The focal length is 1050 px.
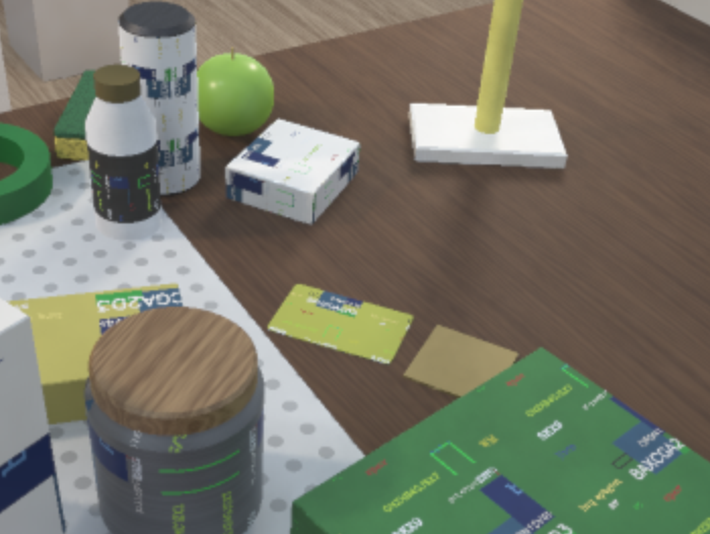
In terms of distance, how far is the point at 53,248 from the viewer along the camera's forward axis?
0.740 m

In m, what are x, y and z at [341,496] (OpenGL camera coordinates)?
(-0.007, -0.112, -0.506)

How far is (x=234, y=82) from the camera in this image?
84.2 centimetres

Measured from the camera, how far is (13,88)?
8.568 feet

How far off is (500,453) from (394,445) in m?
0.055

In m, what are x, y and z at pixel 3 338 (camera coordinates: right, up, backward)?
(-0.139, -0.028, -0.413)

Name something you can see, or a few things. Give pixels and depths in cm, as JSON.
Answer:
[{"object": "tile", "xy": [457, 362], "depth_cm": 67.2}, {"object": "card", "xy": [341, 323], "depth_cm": 69.6}, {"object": "can", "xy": [167, 84], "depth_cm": 74.5}]

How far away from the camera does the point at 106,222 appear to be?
0.748 meters

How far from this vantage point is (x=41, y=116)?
88.7 centimetres

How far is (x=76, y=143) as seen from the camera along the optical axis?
32.50 inches

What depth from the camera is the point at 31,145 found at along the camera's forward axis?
80.2cm

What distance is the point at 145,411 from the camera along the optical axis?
1.546 ft
